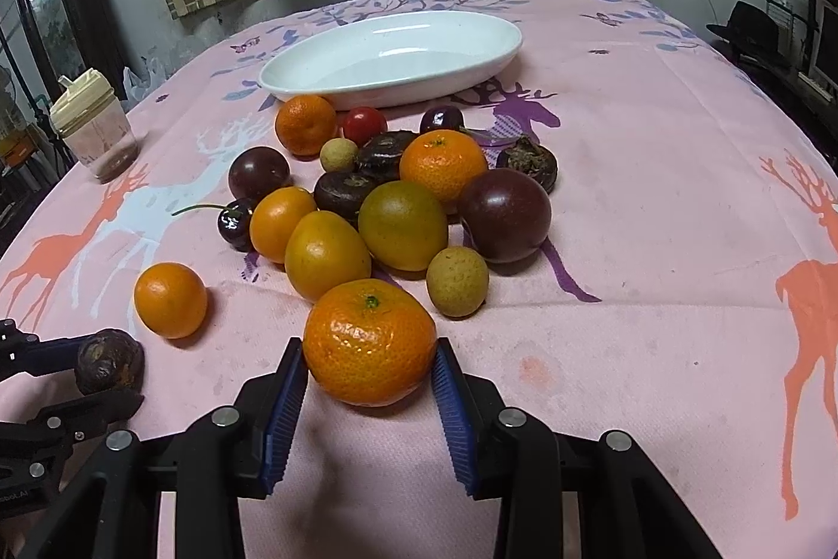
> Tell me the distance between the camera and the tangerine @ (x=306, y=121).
23.5cm.
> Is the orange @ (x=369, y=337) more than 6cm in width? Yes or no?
No.
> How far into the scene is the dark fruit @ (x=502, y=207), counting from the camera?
13.9cm.
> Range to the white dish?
34.1cm.
